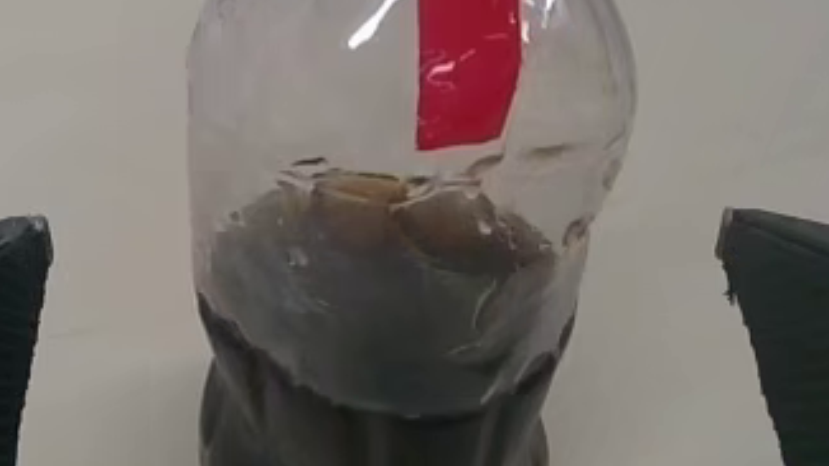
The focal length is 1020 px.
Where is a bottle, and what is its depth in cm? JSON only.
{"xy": [410, 70], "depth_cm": 11.9}
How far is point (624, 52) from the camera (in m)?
0.137
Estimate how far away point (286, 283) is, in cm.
13.7
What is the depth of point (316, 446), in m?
0.150
